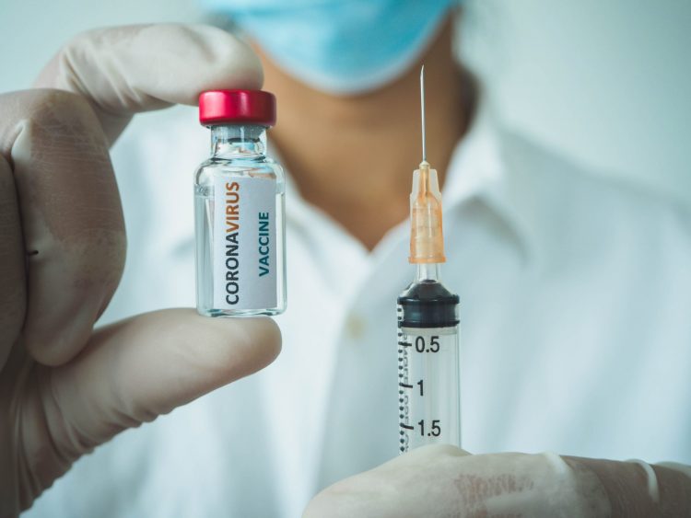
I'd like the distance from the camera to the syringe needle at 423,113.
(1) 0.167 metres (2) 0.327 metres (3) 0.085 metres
1
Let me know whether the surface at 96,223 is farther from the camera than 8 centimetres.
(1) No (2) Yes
2
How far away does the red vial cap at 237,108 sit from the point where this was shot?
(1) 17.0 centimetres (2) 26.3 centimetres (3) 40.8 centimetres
1
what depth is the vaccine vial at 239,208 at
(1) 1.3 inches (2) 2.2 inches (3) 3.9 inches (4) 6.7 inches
4
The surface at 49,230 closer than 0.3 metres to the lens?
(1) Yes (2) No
1
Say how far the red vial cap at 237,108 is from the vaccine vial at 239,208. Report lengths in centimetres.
1.7 centimetres
